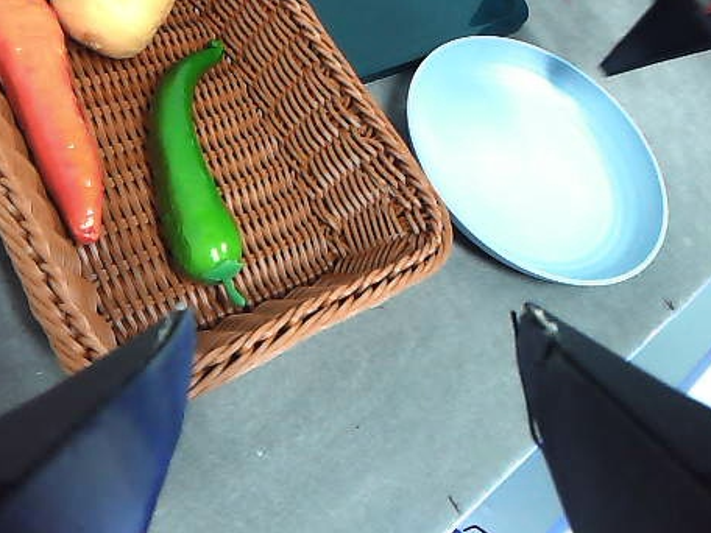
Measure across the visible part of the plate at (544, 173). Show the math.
Real size ≈ 19.5 cm
Opposite edges: (421, 64), (650, 261)
Size in pixels = √((650 − 421)² + (261 − 64)²) = 302 px
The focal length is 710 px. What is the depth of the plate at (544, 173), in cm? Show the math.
Depth = focal length × real size ÷ size in pixels = 710 × 19.5 ÷ 302 = 45.8 cm
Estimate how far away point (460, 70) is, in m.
0.509
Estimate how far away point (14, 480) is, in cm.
7.4
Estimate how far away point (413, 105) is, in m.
0.462
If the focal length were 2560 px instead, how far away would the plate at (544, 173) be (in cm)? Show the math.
Depth = focal length × real size ÷ size in pixels = 2560 × 19.5 ÷ 302 = 165.3 cm
